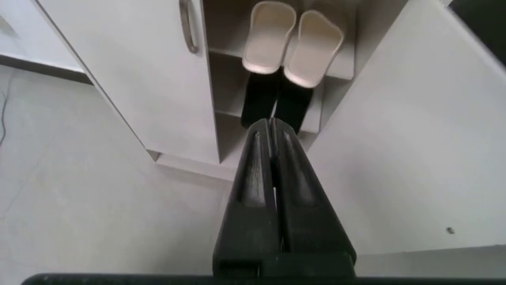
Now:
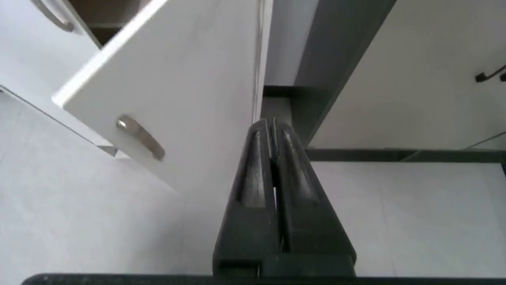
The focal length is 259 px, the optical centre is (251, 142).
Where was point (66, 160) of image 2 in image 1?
[108, 155]
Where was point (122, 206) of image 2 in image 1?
[153, 212]
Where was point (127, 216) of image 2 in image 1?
[156, 223]
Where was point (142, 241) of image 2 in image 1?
[165, 252]
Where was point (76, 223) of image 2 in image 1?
[104, 220]
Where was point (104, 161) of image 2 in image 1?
[144, 163]
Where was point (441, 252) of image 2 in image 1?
out of view
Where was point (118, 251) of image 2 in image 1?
[140, 257]
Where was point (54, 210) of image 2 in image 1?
[87, 203]
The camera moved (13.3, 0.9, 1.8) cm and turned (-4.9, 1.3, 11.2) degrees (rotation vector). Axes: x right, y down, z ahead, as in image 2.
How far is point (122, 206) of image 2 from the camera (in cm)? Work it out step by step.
In image 1: (153, 212)
Lens distortion: small
Corrected for the turn = (153, 212) rotated by (4.9, -1.3, -11.2) degrees = (162, 207)
Shift in x = 162 − 122 = 40 px
Pixels from centre = 162 − 251 = -89 px
Depth = (focal length × move right − pixels from centre × move ahead) / shift = (259 × 13.3 − (-89) × 1.8) / 40 = (3444.7 − (-160.2)) / 40 = 3604.9 / 40 = 90.1 cm
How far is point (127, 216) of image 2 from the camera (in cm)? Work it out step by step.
In image 1: (156, 223)
Lens distortion: small
Corrected for the turn = (156, 223) rotated by (4.9, -1.3, -11.2) degrees = (167, 217)
Shift in x = 167 − 127 = 40 px
Pixels from centre = 167 − 251 = -84 px
Depth = (focal length × move right − pixels from centre × move ahead) / shift = (259 × 13.3 − (-84) × 1.8) / 40 = (3444.7 − (-151.2)) / 40 = 3595.9 / 40 = 89.9 cm
